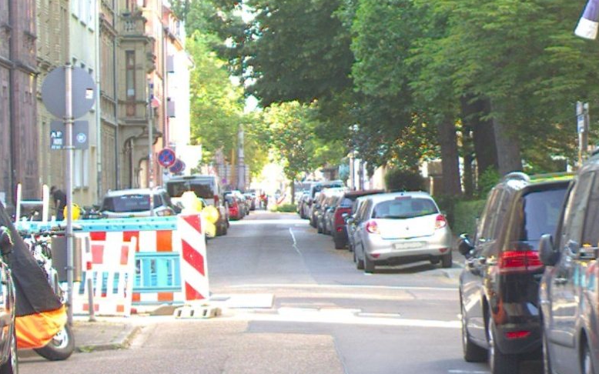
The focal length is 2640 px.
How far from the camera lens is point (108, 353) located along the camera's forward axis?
24.8m

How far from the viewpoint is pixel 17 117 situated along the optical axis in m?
61.8

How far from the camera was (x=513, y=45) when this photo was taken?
57564mm

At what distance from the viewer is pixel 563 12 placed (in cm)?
5675

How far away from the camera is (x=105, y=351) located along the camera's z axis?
993 inches

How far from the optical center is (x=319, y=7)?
7926 cm

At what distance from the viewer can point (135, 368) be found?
2254 cm
